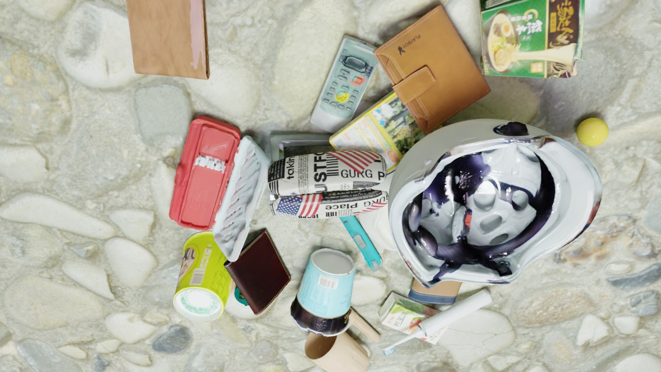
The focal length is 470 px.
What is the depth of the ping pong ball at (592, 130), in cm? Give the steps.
Edges: (576, 132), (608, 132)
Real span across the line of sight ≈ 4.7 cm
Span in pixels = 608 − 576 = 32 px
Depth = focal length × real span / span in pixels = 470 × 4.7 / 32 = 69.0 cm
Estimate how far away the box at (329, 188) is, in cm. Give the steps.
Edges: (269, 190), (389, 181)
Real span across the line of sight ≈ 16.6 cm
Span in pixels = √((389 − 269)² + (190 − 181)²) = 120 px
Depth = focal length × real span / span in pixels = 470 × 16.6 / 120 = 65.0 cm
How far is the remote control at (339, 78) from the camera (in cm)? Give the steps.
Edges: (365, 41), (326, 131)
Real span across the line of sight ≈ 13.5 cm
Span in pixels = √((365 − 326)² + (131 − 41)²) = 98 px
Depth = focal length × real span / span in pixels = 470 × 13.5 / 98 = 64.7 cm
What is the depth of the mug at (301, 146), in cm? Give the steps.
Edges: (293, 131), (293, 218)
Real span across the line of sight ≈ 13.0 cm
Span in pixels = 218 − 131 = 87 px
Depth = focal length × real span / span in pixels = 470 × 13.0 / 87 = 70.2 cm
